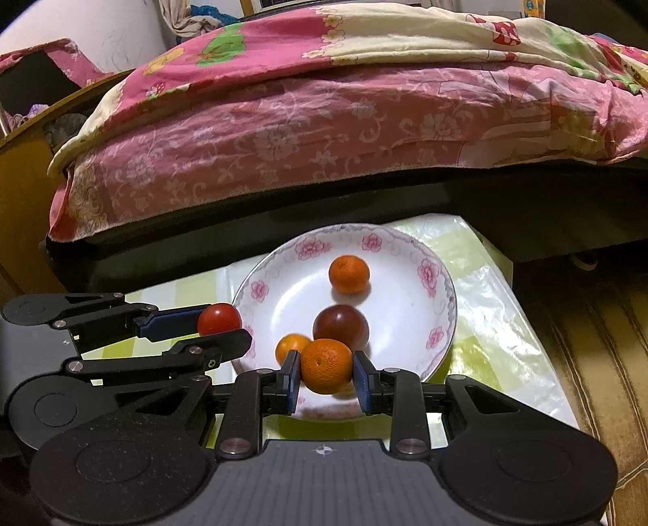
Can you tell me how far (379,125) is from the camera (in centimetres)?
25.6

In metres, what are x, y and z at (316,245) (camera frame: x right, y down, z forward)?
(-0.008, -0.039, 0.289)

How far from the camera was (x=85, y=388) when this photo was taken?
0.269 feet

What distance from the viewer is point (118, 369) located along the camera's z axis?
10.0 centimetres

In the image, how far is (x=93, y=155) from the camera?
27.6 centimetres

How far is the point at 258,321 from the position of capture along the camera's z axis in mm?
258

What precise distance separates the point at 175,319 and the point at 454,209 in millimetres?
294

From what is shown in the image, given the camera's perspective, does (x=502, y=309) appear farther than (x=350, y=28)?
No

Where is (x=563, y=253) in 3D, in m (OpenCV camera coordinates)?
(0.367, -0.050, 0.355)

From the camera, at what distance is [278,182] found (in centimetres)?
29.5

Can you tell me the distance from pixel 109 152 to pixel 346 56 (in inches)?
11.76

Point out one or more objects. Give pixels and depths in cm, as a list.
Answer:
- dark red tomato (339, 326): 20.6 cm
- pink floral quilt (324, 121): 25.5 cm
- green-and-white checked plastic cover (493, 324): 21.5 cm
- orange tangerine (325, 366): 13.2 cm

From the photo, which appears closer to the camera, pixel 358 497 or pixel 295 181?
pixel 358 497

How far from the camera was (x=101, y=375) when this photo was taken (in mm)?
94

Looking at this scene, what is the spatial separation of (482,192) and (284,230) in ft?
0.742

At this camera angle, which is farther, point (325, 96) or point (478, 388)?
point (325, 96)

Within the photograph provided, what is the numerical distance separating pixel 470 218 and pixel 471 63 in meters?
0.184

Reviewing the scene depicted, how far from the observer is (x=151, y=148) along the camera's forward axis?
0.886 ft
